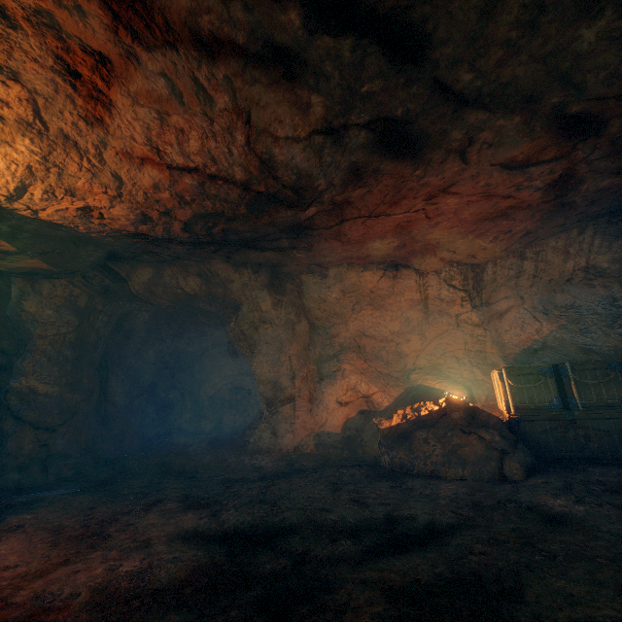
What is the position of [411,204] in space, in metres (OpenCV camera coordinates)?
(1.90, -2.01, 5.87)

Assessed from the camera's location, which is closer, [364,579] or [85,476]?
[364,579]

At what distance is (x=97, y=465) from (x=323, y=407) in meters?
5.98

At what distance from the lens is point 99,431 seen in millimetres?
9711

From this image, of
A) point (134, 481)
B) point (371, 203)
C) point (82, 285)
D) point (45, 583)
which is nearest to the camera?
point (45, 583)

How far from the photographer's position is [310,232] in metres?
7.08

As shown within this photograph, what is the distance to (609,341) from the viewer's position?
759 cm

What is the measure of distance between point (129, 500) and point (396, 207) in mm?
7194

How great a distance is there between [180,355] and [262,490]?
11538 mm

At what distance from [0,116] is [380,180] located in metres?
5.04

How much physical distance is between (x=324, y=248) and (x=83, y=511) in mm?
6999

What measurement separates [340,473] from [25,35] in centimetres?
745

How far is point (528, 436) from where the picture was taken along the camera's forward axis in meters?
6.18

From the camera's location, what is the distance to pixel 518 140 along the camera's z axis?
461 cm

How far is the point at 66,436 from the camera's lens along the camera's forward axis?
25.1 ft

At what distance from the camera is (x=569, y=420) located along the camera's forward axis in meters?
5.95

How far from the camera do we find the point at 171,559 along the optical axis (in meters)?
3.32

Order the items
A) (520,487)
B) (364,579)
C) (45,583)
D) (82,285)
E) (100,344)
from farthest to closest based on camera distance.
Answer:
(100,344) → (82,285) → (520,487) → (45,583) → (364,579)

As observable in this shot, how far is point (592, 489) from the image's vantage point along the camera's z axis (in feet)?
13.7

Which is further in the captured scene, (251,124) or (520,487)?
(520,487)

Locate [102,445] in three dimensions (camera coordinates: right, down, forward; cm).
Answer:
(-633, 408, 944)

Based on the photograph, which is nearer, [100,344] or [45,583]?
[45,583]

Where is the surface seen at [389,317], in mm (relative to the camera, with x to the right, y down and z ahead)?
(2510, 203, 9977)
